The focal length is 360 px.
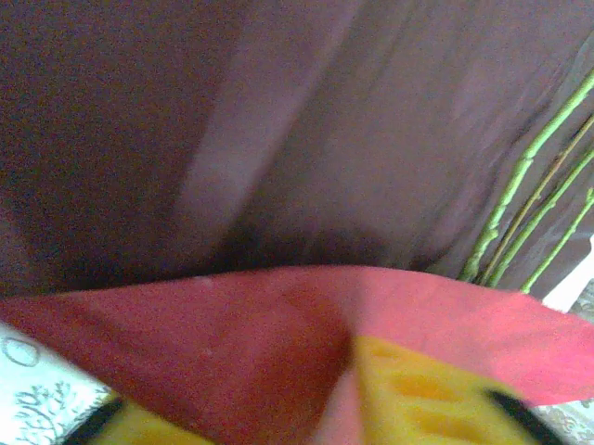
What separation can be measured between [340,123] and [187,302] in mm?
63

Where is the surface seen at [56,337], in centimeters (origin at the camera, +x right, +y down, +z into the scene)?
(-5.1, 2.4, 7.4)

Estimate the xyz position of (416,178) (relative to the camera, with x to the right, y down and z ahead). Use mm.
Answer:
(45, -17, 140)

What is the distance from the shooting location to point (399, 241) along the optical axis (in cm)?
15.2

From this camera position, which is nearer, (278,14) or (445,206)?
(278,14)

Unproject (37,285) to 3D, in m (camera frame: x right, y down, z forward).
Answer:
(-0.051, 0.012, 0.069)

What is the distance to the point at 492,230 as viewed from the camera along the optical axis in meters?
0.221

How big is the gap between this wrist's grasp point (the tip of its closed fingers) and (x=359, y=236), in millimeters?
52

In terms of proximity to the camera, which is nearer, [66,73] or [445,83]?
[66,73]

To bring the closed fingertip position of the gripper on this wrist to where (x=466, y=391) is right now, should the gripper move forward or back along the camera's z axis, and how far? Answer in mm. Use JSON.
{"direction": "back", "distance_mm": 30}

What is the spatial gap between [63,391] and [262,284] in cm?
5.3

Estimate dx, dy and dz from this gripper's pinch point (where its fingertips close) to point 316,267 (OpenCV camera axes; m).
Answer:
(0.004, -0.020, 0.025)

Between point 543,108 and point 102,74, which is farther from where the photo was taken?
point 543,108

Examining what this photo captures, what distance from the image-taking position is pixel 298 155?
3.81 inches

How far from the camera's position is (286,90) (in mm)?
86

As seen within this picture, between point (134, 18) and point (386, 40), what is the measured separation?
67mm

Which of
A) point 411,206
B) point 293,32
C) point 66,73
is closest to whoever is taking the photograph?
point 66,73

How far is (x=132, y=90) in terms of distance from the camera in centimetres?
6.5

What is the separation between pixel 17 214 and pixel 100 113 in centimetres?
2.3

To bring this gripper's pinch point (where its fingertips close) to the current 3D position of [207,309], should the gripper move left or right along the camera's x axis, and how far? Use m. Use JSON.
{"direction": "left", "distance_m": 0.025}

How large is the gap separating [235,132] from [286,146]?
16 millimetres

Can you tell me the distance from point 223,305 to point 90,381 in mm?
35

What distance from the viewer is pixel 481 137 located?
16.0 cm

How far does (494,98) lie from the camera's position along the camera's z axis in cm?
15.2

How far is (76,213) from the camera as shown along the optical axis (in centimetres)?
6.8

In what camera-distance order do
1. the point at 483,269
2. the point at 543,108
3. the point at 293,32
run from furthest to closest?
the point at 483,269, the point at 543,108, the point at 293,32

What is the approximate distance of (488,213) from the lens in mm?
206
